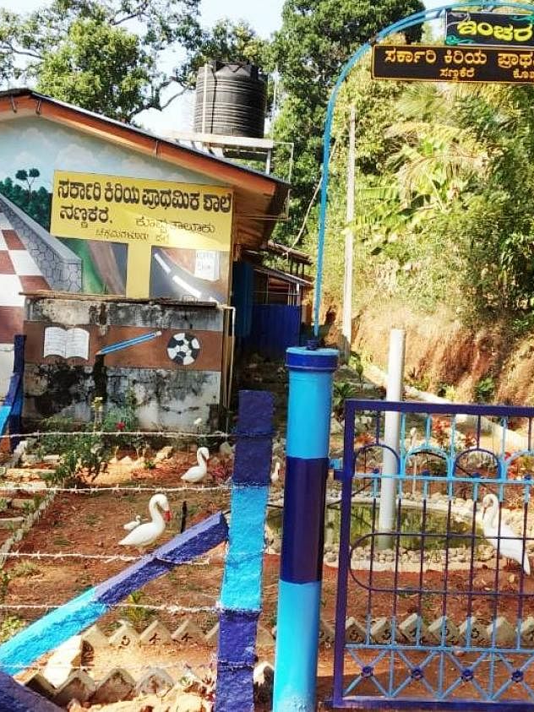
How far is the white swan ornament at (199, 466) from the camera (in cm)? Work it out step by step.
Opposite edges: (207, 448), (187, 483)
Real size ≈ 37.7 cm
Apparent size = √((207 − 187)² + (483 − 448)²) = 40 px
Focal length ≈ 880 px
Depth = focal length × real size ÷ apparent size = 880 × 37.7 ÷ 40 = 829.4 cm
